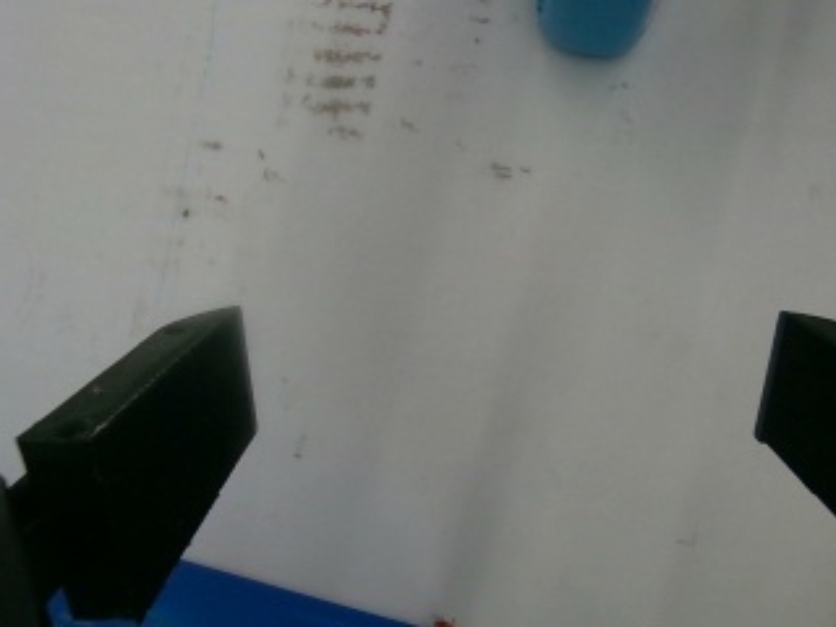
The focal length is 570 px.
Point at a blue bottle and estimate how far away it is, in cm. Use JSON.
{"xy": [578, 35], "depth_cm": 21.7}
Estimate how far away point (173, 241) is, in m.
0.246
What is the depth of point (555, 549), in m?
0.225
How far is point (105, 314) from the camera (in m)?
0.247
